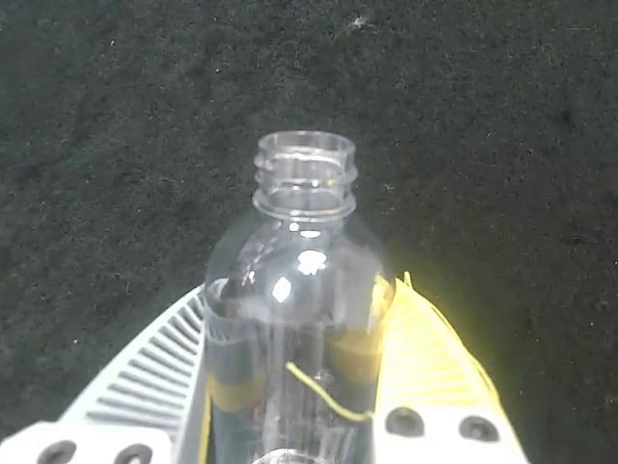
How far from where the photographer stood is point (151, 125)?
0.185 metres

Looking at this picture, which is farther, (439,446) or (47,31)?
(47,31)

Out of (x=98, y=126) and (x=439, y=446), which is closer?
(x=439, y=446)

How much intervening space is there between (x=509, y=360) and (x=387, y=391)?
0.387 ft

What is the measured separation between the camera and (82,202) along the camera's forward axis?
0.172 m

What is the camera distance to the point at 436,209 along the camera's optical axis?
19.8 centimetres

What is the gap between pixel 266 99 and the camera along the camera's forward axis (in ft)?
0.649

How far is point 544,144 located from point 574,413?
12.3 cm

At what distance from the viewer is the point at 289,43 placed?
0.680 feet

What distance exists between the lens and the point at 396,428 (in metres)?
0.078

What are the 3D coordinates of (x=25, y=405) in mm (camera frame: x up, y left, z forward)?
(-62, 94, 151)

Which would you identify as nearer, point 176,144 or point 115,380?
point 115,380

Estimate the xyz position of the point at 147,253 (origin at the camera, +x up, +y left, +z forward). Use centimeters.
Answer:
(-1.0, 5.9, 17.1)

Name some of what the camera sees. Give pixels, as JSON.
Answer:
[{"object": "uncapped bottle", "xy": [304, 222]}]

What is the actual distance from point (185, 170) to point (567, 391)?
7.28 inches

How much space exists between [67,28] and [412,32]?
161mm

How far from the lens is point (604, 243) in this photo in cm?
20.8

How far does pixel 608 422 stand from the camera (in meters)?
0.184
